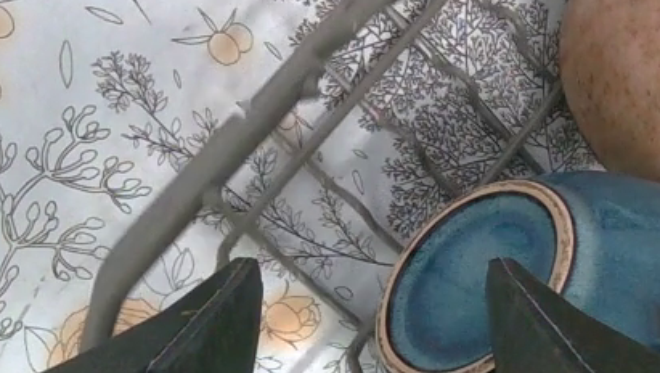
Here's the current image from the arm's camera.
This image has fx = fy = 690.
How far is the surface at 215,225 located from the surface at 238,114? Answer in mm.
roughly 37 mm

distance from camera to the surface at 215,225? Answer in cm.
It's about 22.9 cm away.

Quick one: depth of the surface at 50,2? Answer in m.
It's roughly 0.211 m from the lens.

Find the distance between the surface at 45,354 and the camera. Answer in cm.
It's 21.9 cm away.

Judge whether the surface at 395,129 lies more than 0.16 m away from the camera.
yes

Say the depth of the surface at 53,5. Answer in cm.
21.2 cm.

